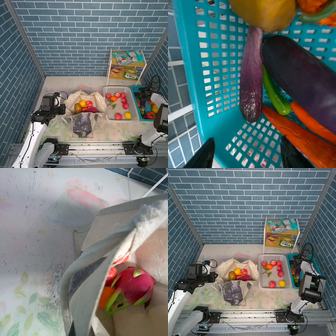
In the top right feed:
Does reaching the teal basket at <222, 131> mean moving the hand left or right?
left
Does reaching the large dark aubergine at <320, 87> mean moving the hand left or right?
right
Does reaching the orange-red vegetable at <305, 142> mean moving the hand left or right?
right
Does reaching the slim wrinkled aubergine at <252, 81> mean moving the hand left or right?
right
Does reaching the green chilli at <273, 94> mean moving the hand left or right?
right
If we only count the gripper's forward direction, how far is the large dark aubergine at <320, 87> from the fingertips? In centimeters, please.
1.4cm
